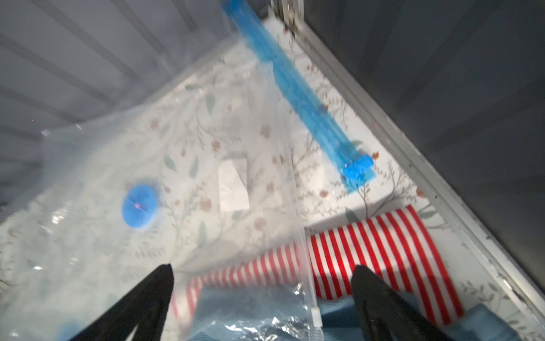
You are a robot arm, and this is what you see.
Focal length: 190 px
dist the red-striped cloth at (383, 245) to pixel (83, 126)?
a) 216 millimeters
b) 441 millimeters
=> b
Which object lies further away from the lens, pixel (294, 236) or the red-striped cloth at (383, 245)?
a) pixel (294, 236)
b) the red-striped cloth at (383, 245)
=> a
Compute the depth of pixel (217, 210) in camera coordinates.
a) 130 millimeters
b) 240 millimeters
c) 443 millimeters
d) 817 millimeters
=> b
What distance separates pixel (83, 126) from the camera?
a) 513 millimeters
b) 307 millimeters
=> b
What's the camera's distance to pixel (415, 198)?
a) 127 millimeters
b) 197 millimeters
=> b
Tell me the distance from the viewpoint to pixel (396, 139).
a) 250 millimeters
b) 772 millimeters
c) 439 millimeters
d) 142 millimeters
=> a
